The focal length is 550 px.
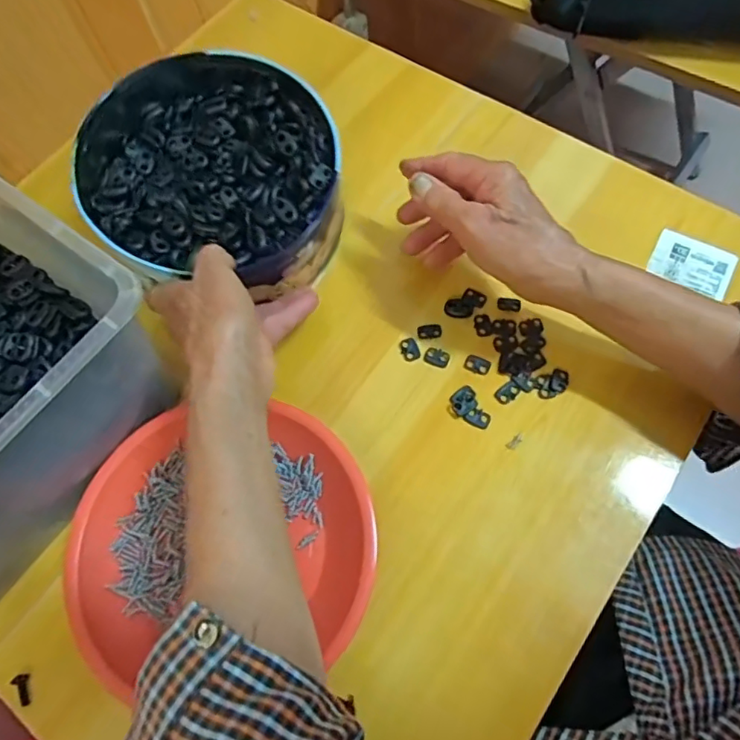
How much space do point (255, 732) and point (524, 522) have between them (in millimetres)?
221

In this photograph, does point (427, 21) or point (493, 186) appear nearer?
point (493, 186)

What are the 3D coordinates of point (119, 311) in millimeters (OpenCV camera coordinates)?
(-130, -30, 286)

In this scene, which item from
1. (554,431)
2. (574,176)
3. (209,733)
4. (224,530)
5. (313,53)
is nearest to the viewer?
(209,733)

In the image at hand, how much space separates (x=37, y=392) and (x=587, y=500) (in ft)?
1.112

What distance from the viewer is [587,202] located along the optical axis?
486mm

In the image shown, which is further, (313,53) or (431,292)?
(313,53)

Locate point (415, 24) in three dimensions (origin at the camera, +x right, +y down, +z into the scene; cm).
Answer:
(8.2, -62.9, 100.6)

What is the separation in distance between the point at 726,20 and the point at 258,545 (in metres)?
0.594

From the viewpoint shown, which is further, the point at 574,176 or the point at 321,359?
the point at 574,176

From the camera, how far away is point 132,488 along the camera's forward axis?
1.250ft

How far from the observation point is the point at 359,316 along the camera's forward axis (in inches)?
17.25

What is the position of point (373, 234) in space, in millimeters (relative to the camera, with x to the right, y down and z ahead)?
(3, -113, 462)

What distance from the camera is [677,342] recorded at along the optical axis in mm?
336

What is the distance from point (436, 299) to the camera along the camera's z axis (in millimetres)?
439

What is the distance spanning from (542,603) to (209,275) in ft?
0.991

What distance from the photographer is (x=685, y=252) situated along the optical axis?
1.441 feet

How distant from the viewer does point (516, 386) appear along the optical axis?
1.329ft

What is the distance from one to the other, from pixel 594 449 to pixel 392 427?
0.464 feet

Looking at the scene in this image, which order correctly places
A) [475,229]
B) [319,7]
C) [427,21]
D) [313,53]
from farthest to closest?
[427,21], [319,7], [313,53], [475,229]

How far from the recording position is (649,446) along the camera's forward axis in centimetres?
38.3

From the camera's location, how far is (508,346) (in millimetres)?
418

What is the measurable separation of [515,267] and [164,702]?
292mm
